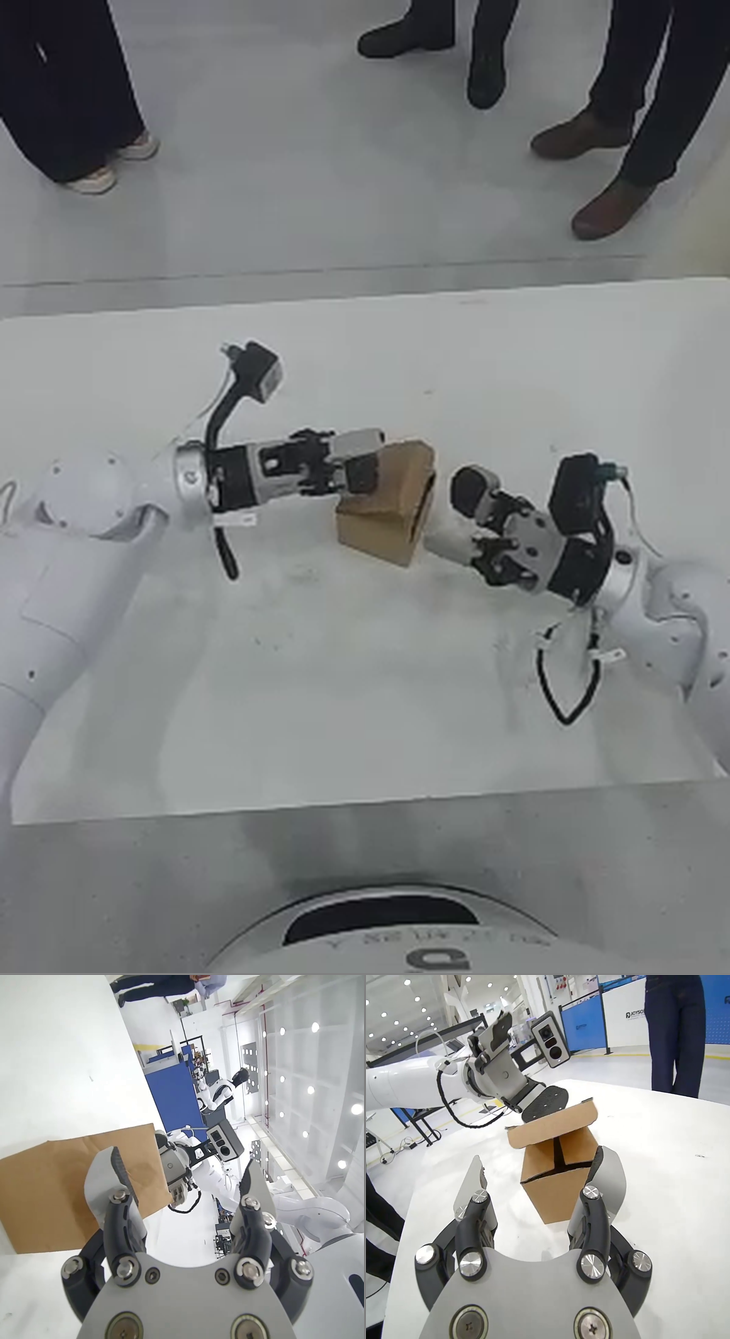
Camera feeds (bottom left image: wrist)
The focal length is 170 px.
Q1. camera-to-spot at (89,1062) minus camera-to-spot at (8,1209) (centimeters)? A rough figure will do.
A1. 17 centimeters

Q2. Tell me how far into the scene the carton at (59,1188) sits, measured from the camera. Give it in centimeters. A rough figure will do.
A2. 13 centimeters

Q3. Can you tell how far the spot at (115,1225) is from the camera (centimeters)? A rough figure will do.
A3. 7 centimeters

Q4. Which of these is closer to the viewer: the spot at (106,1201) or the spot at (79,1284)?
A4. the spot at (79,1284)

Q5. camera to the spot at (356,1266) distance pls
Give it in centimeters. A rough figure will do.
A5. 29 centimeters

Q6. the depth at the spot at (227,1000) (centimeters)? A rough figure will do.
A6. 553 centimeters

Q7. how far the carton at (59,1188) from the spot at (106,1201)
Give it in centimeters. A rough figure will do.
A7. 7 centimeters

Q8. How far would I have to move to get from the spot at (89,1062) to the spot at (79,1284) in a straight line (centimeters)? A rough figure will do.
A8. 34 centimeters

